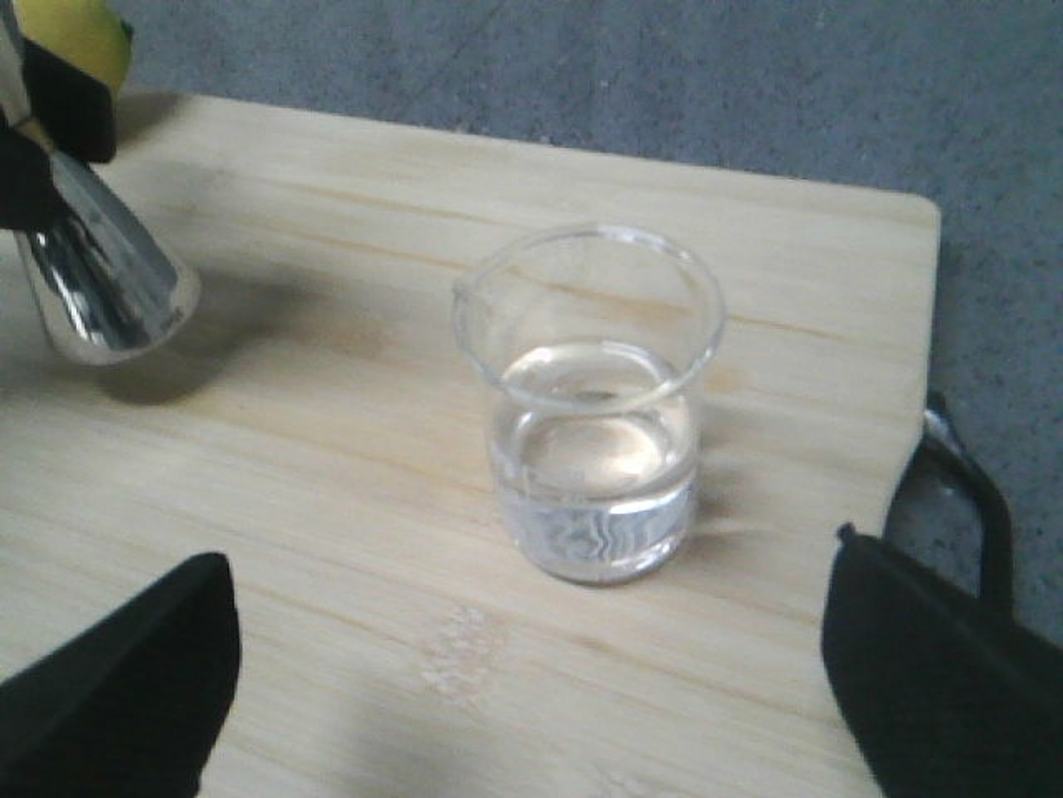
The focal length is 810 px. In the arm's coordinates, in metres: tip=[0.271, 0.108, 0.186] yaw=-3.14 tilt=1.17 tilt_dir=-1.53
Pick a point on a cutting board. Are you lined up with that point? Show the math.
Cutting board: at (301, 439)
Where the gripper would land if it went straight down: (570, 747)
Offset right in the image: about -0.064 m
Offset up in the image: about 0.079 m
Image right, in the arm's axes = (cos(yaw), sin(yaw)) = (cos(-3.14), sin(-3.14)) = (-1.000, -0.002)
Image up, in the arm's axes = (-sin(yaw), cos(yaw)) = (0.002, -1.000)
Move = offset right * image right + offset up * image up = -0.064 * (-1.000, -0.002) + 0.079 * (0.002, -1.000) = (0.064, -0.079) m
Goal = tip + move = (0.271, 0.108) + (0.064, -0.079) = (0.335, 0.029) m
Length of the move = sqrt(0.064^2 + (-0.079)^2) = 0.102 m
Lined up (within 0.02 m)? 0.102 >= 0.02, so no
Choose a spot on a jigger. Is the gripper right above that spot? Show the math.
Jigger: at (112, 295)
Where the gripper would land if it went straight down: (570, 747)
Offset right in the image: about -0.104 m
Offset up in the image: about 0.099 m
Image right, in the arm's axes = (cos(yaw), sin(yaw)) = (cos(-3.14), sin(-3.14)) = (-1.000, -0.002)
Image up, in the arm's axes = (-sin(yaw), cos(yaw)) = (0.002, -1.000)
Move = offset right * image right + offset up * image up = -0.104 * (-1.000, -0.002) + 0.099 * (0.002, -1.000) = (0.104, -0.099) m
Goal = tip + move = (0.271, 0.108) + (0.104, -0.099) = (0.375, 0.009) m
Length of the move = sqrt(0.104^2 + (-0.099)^2) = 0.144 m
Lined up (within 0.02 m)? 0.144 >= 0.02, so no
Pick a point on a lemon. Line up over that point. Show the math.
Lemon: at (78, 32)
Where the gripper would land if it went straight down: (570, 747)
Offset right in the image: about -0.159 m
Offset up in the image: about 0.237 m
Image right, in the arm's axes = (cos(yaw), sin(yaw)) = (cos(-3.14), sin(-3.14)) = (-1.000, -0.002)
Image up, in the arm's axes = (-sin(yaw), cos(yaw)) = (0.002, -1.000)
Move = offset right * image right + offset up * image up = -0.159 * (-1.000, -0.002) + 0.237 * (0.002, -1.000) = (0.159, -0.237) m
Goal = tip + move = (0.271, 0.108) + (0.159, -0.237) = (0.430, -0.129) m
Length of the move = sqrt(0.159^2 + (-0.237)^2) = 0.285 m
Lined up to begin with (within 0.02 m)? 0.285 >= 0.02, so no
